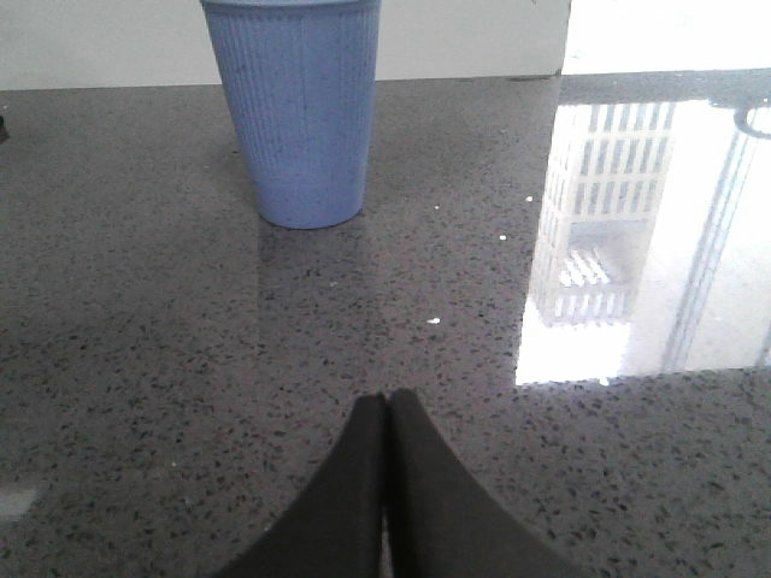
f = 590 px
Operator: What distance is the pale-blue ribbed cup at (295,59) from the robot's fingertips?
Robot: Approximately 179mm.
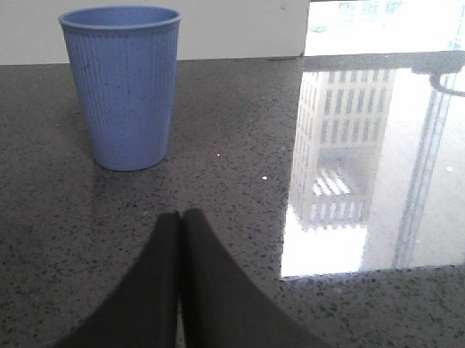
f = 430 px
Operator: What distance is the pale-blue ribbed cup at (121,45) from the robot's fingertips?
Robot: Approximately 172mm.
